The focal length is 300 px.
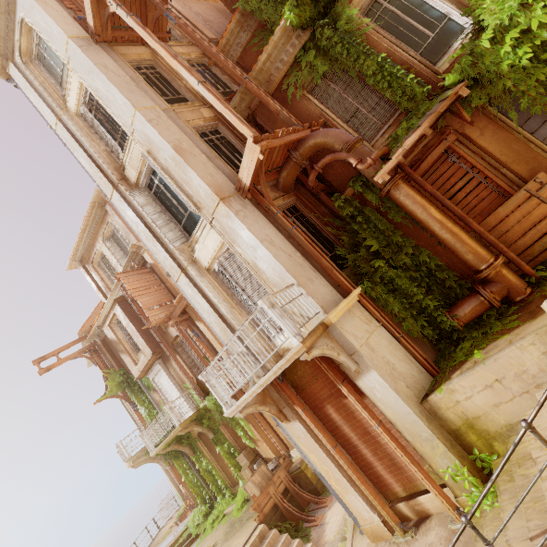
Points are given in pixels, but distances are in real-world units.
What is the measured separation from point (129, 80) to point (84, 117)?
2.86 m

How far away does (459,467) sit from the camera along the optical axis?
5.55m

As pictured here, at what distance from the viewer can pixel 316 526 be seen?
10.0 m

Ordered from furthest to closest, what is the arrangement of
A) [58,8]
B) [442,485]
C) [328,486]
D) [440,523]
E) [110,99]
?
1. [58,8]
2. [110,99]
3. [328,486]
4. [442,485]
5. [440,523]

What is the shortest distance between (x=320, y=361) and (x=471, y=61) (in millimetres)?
7434

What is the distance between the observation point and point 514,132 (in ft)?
21.2

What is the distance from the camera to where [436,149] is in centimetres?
704

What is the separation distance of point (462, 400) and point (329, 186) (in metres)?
6.13

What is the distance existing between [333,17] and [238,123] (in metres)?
4.16

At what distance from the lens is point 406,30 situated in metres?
7.47

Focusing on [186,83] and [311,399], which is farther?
[186,83]

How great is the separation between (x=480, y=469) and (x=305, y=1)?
11376mm

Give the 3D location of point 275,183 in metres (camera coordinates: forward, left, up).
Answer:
(8.81, -0.07, 2.72)

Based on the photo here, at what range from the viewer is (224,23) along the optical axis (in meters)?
13.8

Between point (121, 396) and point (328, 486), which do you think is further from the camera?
point (121, 396)

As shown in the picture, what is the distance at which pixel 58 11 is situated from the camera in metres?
9.82

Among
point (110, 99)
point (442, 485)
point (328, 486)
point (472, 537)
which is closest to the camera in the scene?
point (472, 537)

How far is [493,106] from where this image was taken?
6.40 metres

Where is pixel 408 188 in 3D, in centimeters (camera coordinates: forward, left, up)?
(675, -315, 200)

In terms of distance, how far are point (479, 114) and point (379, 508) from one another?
9254mm

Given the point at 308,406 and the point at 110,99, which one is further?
the point at 110,99

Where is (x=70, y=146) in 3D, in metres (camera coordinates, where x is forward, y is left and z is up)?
(10.69, 7.28, 4.58)

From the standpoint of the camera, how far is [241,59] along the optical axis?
11.8 m
